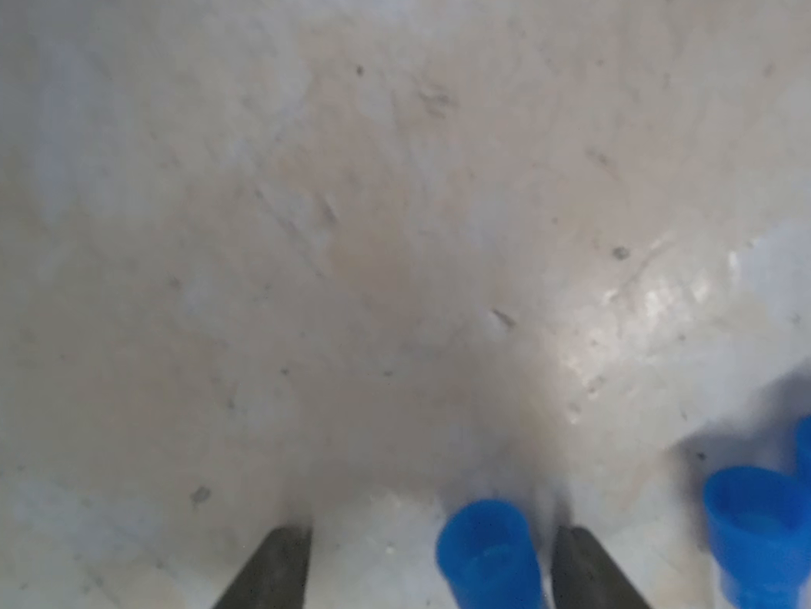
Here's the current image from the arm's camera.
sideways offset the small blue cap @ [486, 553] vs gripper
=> 0.4 inches right
